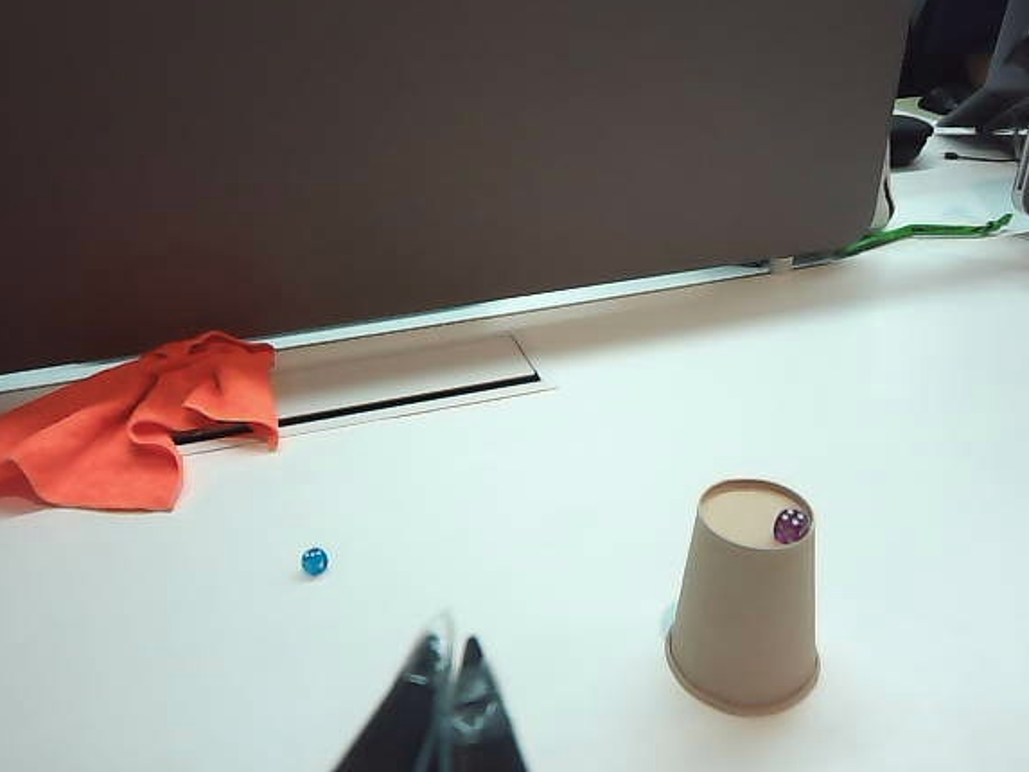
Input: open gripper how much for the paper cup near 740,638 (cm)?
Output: 6.2 centimetres
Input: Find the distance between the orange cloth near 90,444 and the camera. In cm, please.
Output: 59.4 centimetres
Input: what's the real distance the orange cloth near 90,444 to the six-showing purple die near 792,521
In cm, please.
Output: 49.2 centimetres
